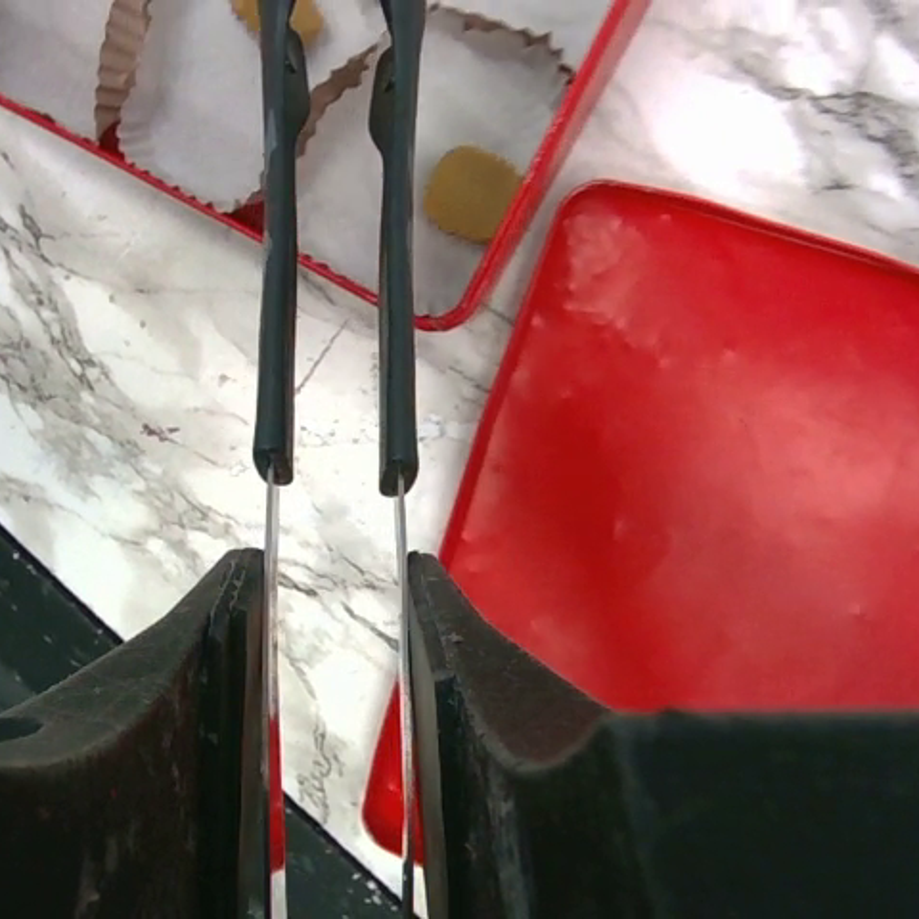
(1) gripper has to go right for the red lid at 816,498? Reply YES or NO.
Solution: YES.
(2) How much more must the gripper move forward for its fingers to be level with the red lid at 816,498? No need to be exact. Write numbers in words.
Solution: Eighty-one millimetres.
